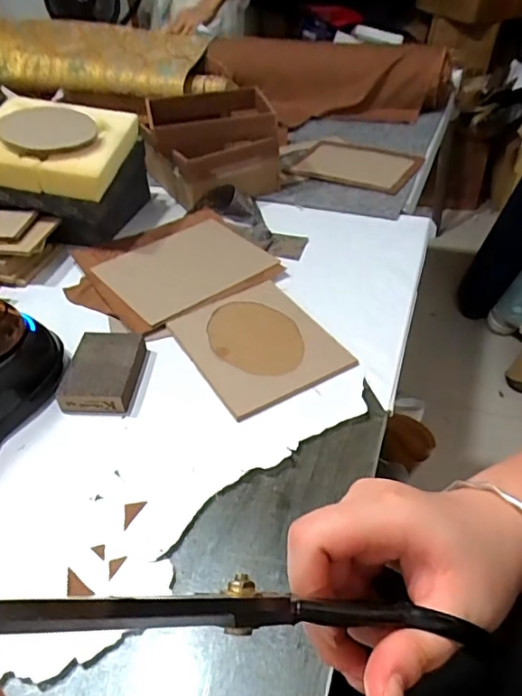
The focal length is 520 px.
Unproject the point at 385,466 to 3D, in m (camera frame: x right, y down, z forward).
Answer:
(0.184, 0.176, 0.774)

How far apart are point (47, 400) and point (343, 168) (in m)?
0.720

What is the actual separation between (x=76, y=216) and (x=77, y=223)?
1.27 inches

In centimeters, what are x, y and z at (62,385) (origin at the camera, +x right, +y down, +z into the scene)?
(-20.1, 3.8, 53.1)

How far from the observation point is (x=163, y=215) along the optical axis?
2.860ft

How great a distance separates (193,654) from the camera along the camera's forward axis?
1.178ft

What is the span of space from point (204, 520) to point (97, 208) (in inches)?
18.97

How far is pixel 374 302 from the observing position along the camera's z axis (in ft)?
2.161

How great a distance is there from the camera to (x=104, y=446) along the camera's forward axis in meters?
0.502

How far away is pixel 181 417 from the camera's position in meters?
0.522

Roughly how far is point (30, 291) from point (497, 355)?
1425 mm

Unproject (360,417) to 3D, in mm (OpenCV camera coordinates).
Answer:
(98, 68, 514)

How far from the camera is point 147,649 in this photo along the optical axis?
365 millimetres

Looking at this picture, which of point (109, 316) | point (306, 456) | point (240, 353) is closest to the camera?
point (306, 456)

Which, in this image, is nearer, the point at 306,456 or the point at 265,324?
the point at 306,456

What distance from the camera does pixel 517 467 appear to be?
329 mm

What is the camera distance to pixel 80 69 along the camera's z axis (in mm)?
1280

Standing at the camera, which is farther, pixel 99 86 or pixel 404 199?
pixel 99 86

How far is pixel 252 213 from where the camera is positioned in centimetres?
81.2

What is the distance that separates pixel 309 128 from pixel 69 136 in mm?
562

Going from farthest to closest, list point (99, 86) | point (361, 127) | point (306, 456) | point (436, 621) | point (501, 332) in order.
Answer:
point (501, 332) > point (99, 86) > point (361, 127) > point (306, 456) > point (436, 621)

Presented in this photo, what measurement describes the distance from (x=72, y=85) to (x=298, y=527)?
140.9 centimetres

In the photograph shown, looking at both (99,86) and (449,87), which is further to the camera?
(99,86)
